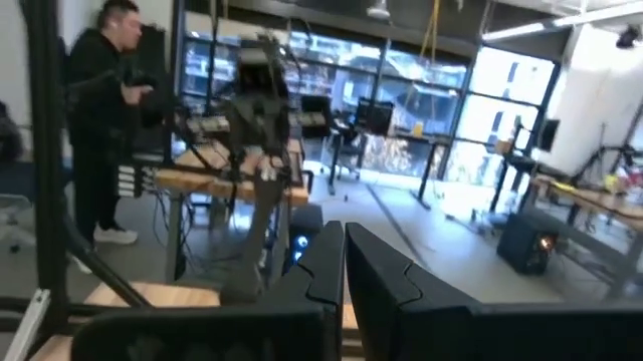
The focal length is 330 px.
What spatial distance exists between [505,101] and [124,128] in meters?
4.744

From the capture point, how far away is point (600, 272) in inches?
114.82

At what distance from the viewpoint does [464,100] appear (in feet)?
15.238

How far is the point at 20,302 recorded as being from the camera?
0.684 meters

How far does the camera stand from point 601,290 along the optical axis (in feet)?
10.125

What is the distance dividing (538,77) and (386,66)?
2127mm

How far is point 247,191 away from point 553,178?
11.134ft

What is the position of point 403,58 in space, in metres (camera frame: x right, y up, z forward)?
(1.162, 1.680, 4.562)

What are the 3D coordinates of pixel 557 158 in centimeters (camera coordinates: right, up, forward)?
(290.6, 24.3, 397.9)

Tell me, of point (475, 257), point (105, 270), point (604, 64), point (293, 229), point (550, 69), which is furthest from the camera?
point (550, 69)

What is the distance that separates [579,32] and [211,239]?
4819 millimetres

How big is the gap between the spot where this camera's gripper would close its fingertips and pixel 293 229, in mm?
1984

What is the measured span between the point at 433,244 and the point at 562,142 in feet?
7.191

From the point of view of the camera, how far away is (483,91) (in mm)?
4612

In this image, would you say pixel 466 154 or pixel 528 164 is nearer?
pixel 528 164

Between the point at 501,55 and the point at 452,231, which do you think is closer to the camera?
the point at 452,231

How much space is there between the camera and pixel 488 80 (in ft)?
15.024

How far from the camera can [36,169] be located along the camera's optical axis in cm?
55.2

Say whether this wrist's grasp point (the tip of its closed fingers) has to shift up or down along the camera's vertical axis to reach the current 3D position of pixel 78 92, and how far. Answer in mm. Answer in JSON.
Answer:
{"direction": "up", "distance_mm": 438}

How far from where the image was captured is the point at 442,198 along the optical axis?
4822 millimetres

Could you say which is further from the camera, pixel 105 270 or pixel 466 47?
pixel 466 47

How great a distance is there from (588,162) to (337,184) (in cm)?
295.6

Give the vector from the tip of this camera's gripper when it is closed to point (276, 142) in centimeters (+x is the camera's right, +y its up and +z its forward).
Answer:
(-6.2, 6.1, 28.3)

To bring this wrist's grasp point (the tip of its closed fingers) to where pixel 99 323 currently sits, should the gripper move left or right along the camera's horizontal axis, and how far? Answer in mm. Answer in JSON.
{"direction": "left", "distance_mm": 34}

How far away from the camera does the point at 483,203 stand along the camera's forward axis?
459.4cm

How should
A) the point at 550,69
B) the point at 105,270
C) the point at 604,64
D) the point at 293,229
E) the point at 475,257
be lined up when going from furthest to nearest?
1. the point at 550,69
2. the point at 604,64
3. the point at 475,257
4. the point at 293,229
5. the point at 105,270

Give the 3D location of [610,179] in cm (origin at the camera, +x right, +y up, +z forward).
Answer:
(283.2, -1.3, 316.2)
